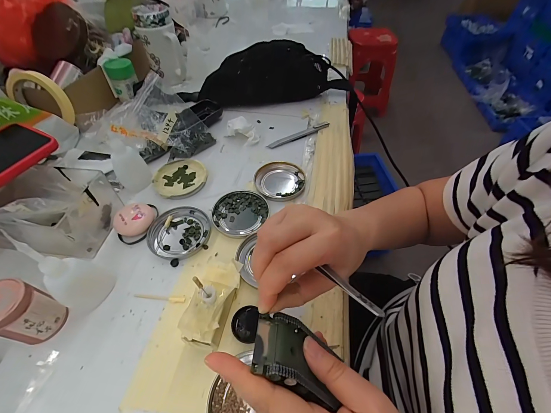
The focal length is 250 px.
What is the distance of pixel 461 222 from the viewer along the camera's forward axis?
0.29 m

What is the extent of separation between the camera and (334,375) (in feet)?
0.57

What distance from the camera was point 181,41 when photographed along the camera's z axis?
2.279 feet

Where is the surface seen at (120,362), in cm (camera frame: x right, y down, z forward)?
(-15.3, 15.4, 25.0)

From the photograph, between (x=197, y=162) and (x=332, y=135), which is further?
(x=332, y=135)

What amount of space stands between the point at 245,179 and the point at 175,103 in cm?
28.6

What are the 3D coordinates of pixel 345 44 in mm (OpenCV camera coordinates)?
(209, -482, 754)

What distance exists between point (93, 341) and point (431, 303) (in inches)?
13.20

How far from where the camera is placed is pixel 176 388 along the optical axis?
23.5cm

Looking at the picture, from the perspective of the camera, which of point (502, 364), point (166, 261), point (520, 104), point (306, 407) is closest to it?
point (306, 407)

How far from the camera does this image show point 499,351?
0.585 feet

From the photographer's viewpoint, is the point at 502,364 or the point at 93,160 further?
the point at 93,160

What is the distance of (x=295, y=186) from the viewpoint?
39.1 centimetres

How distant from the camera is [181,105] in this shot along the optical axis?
552 mm

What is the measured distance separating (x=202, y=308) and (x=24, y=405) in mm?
177

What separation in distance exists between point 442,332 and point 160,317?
272 mm

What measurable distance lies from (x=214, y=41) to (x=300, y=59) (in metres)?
0.61

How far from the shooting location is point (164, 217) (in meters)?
0.35

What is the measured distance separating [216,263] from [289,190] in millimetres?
163

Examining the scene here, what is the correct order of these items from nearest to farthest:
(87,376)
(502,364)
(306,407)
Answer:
(306,407) → (502,364) → (87,376)

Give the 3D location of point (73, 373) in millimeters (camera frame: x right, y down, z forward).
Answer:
(-194, 161, 244)

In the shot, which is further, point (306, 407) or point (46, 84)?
point (46, 84)

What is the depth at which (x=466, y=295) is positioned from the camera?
0.21 meters
